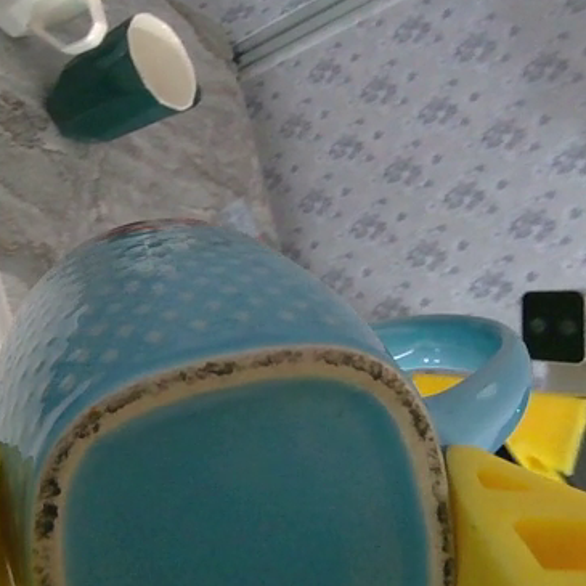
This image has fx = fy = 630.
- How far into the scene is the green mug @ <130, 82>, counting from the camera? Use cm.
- 48.7 cm
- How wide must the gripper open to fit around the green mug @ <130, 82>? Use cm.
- 7.2 cm
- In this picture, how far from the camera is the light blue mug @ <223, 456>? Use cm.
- 7.1 cm
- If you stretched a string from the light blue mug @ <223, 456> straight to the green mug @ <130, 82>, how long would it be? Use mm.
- 449 mm
